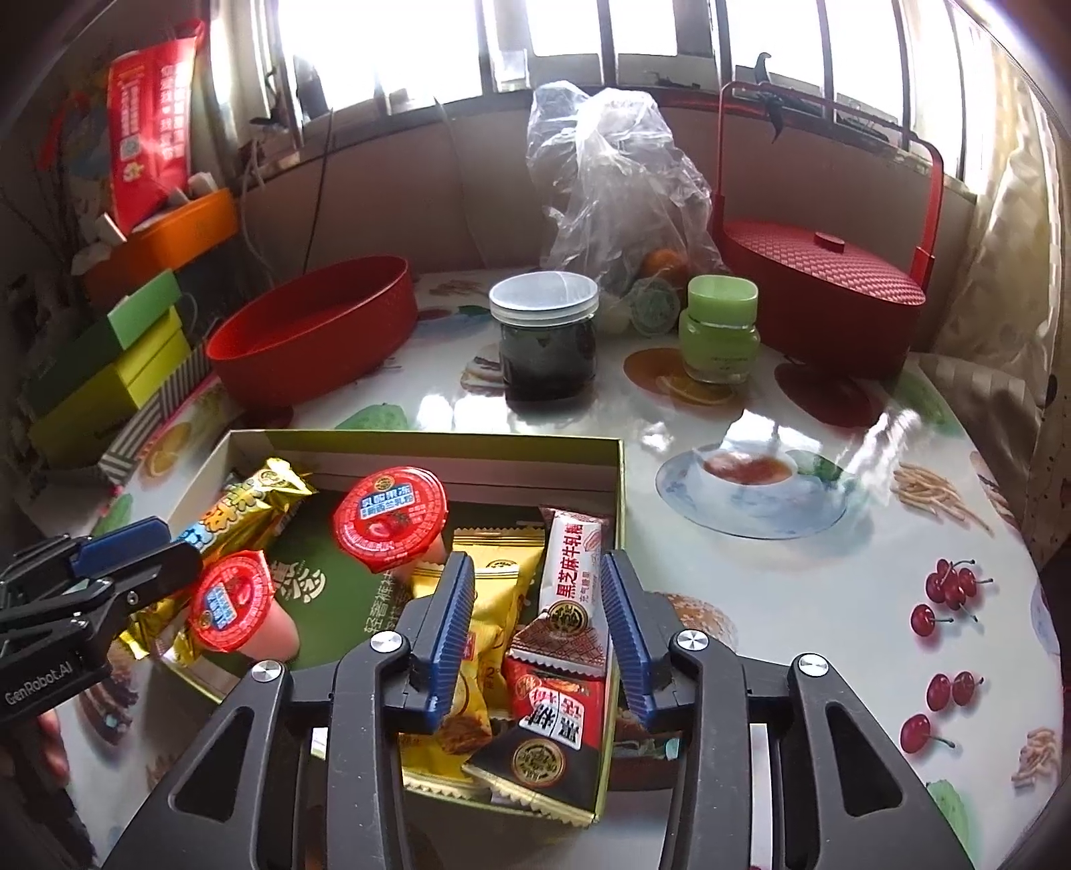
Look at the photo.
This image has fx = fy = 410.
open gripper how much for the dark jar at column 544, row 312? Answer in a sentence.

The physical width of the dark jar at column 544, row 312 comes out to 2.4 inches.

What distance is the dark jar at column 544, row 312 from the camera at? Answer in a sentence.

The camera is separated from the dark jar at column 544, row 312 by 8.9 inches.

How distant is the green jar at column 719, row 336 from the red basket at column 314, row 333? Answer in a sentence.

Measured point to point, the red basket at column 314, row 333 and the green jar at column 719, row 336 are 11.0 inches apart.

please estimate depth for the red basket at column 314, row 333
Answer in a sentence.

The estimated depth of the red basket at column 314, row 333 from the camera is 10.3 inches.

